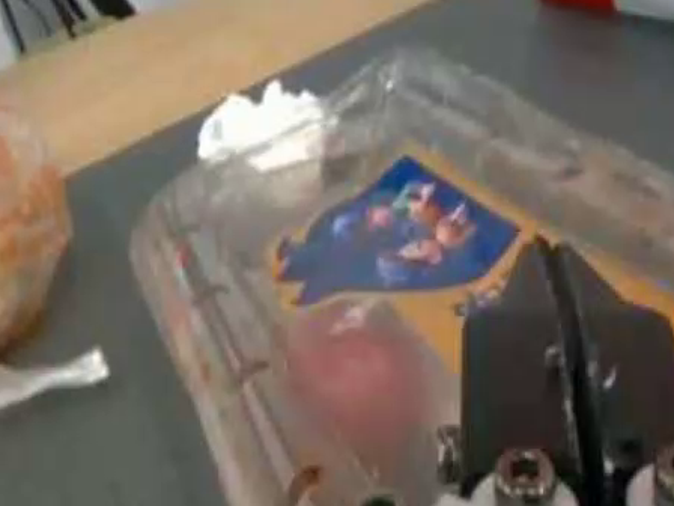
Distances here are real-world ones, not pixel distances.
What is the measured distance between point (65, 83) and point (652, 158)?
0.418 metres

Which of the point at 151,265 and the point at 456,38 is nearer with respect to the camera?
the point at 151,265

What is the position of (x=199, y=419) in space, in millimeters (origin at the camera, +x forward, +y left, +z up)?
(202, 35, -33)

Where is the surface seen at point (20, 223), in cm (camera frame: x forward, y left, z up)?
(27.0, 10.3, 0.7)

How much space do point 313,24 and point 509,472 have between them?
40.8 cm

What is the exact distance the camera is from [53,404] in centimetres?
23.0

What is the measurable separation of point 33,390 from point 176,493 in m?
0.074

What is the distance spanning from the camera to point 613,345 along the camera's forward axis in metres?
0.114

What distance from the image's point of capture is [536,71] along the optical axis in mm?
317

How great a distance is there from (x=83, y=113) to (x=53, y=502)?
1.036 ft

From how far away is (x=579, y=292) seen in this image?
0.413 feet

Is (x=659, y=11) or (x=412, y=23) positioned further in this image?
(x=412, y=23)

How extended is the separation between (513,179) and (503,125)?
0.120 feet

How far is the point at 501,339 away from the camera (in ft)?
0.386

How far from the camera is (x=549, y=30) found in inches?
13.71

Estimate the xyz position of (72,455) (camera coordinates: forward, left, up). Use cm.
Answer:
(20.8, 6.8, -4.0)

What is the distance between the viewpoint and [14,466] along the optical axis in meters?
0.213

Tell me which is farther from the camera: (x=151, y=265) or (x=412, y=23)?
(x=412, y=23)

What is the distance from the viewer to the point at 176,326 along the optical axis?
23.3 cm

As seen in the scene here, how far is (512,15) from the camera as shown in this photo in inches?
14.84

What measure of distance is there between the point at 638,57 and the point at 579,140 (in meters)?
0.065

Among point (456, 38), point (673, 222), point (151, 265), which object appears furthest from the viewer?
point (456, 38)

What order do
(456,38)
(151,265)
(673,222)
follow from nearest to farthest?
(673,222) → (151,265) → (456,38)
